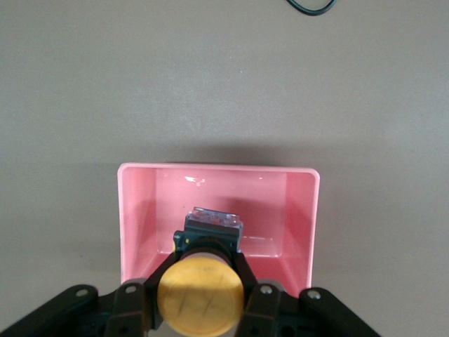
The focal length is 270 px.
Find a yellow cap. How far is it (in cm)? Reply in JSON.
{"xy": [200, 291], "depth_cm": 11.7}
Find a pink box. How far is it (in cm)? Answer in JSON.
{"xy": [273, 199], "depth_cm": 26.5}
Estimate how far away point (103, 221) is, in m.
0.272
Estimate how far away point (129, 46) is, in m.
0.249
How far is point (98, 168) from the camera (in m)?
0.265
